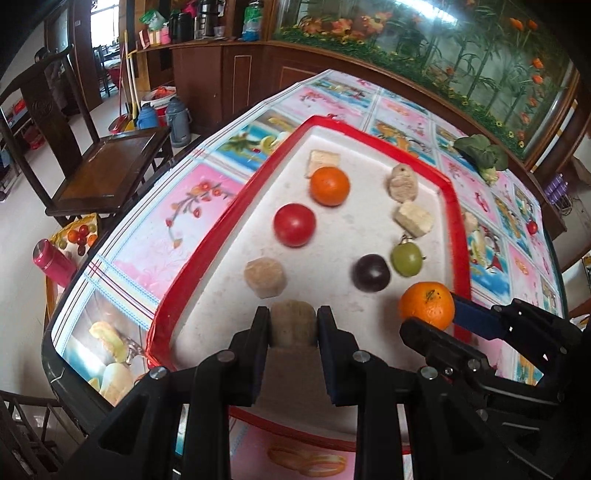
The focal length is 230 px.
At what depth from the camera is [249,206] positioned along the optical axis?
173 millimetres

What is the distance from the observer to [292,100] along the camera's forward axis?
0.971 ft

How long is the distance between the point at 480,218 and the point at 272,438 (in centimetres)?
36.9

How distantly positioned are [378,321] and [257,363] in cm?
10.6

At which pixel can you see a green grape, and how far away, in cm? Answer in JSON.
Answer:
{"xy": [406, 259], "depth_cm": 16.1}

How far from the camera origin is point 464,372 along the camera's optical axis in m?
0.068

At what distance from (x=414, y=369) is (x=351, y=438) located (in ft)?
0.225

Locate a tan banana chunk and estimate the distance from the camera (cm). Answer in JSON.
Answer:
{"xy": [293, 322], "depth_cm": 10.2}

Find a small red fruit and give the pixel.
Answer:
[532, 226]

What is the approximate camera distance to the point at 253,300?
0.479ft

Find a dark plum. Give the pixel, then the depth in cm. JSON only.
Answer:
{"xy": [370, 273], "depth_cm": 14.7}

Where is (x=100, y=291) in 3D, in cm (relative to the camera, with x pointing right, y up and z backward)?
(-13.9, -2.7, -11.9)

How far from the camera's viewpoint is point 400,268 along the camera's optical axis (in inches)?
6.54

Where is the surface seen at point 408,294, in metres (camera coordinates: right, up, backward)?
(0.066, -0.023, -0.116)

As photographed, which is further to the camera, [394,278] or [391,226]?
[391,226]

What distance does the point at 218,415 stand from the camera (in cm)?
4.9

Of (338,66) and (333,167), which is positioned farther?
(338,66)

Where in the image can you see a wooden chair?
(99,165)

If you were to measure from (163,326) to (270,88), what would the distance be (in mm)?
1454

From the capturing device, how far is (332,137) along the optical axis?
0.252 m

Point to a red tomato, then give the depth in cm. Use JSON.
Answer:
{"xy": [295, 225], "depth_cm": 15.3}

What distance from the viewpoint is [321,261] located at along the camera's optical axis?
0.168 metres

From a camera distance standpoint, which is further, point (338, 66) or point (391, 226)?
point (338, 66)
